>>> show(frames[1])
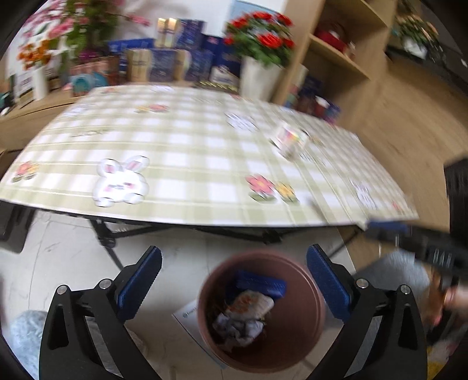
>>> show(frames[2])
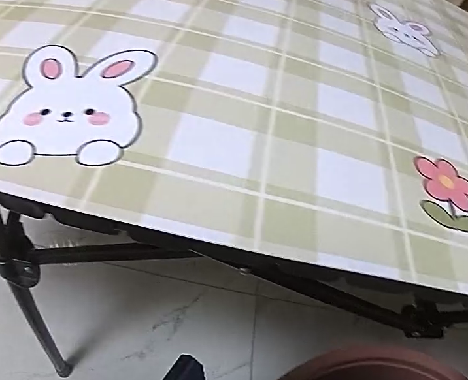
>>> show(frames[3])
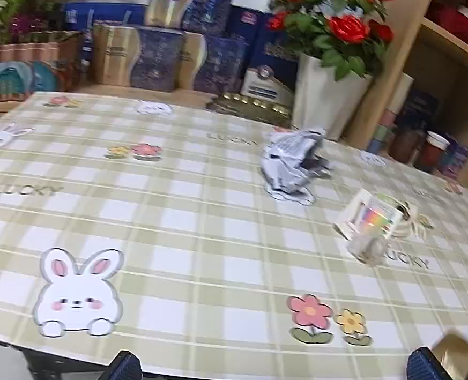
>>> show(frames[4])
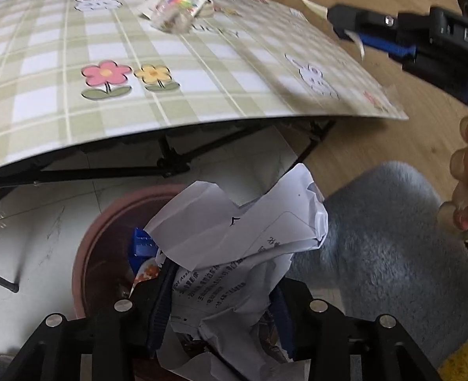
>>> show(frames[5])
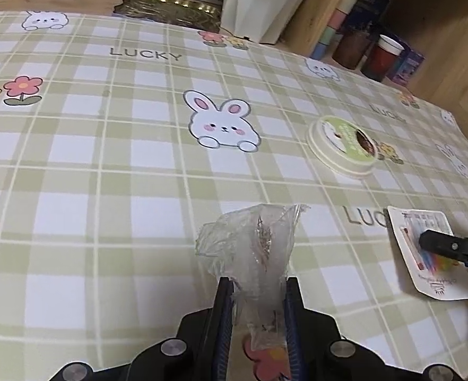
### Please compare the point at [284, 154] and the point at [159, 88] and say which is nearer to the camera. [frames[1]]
the point at [284, 154]

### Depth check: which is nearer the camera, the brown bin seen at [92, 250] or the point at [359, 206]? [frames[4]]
the brown bin seen at [92, 250]

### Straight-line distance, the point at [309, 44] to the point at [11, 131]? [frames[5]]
~55.1cm

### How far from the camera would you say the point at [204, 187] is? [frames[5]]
~25.0cm

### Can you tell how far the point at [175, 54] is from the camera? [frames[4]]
~20.6cm

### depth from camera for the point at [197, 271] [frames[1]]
~60.8cm

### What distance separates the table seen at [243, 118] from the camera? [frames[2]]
~19.2cm

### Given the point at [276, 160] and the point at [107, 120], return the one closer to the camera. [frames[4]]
the point at [107, 120]

